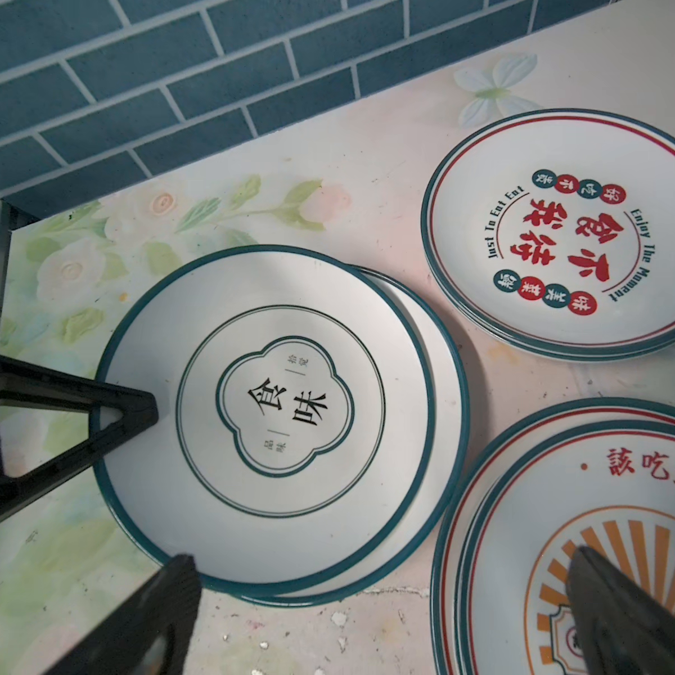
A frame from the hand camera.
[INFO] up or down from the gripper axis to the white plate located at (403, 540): down
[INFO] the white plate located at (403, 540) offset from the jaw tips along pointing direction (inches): 3
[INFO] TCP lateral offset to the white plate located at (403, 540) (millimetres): right by 16
